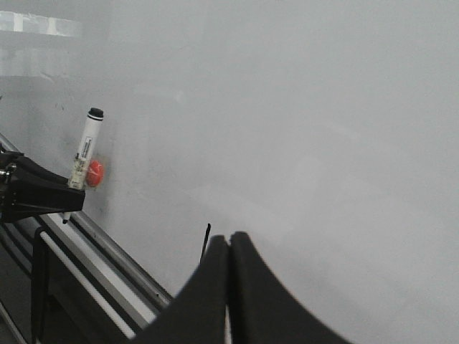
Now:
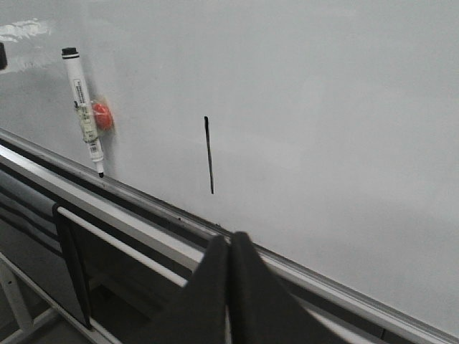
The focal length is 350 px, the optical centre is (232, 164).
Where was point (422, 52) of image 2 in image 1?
[402, 260]
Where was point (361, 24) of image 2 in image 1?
[359, 216]
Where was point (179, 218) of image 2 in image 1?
[157, 295]
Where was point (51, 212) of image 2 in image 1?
[33, 233]
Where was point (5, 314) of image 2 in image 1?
out of view
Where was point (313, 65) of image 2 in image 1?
[313, 227]
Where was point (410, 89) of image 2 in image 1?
[386, 283]
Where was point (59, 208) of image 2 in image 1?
[42, 233]
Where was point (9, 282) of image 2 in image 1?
out of view
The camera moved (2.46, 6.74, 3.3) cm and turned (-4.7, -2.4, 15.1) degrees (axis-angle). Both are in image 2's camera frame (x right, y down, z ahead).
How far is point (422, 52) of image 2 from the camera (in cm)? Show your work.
In image 1: (402, 260)
Lens distortion: small
Without the rotation = (402, 260) rotated by (4.7, 2.4, -15.1) degrees = (434, 182)
Parallax in y = 182 − 52 = 130 px
Pixels from centre = 182 − 164 = 18 px
Depth = (focal length × move down − pixels from centre × move ahead) ÷ parallax = (350 × 6.74 − 18 × 3.3) ÷ 130 = (2359 − 59.4) ÷ 130 = 2299.6 ÷ 130 = 17.7 cm
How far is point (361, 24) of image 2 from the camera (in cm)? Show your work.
In image 1: (359, 216)
Lens distortion: small
Without the rotation = (359, 216) rotated by (4.7, 2.4, -15.1) degrees = (381, 151)
Parallax in y = 151 − 24 = 127 px
Pixels from centre = 151 − 164 = -13 px
Depth = (focal length × move down − pixels from centre × move ahead) ÷ parallax = (350 × 6.74 − (-13) × 3.3) ÷ 127 = (2359 − (-42.9)) ÷ 127 = 2401.9 ÷ 127 = 18.9 cm
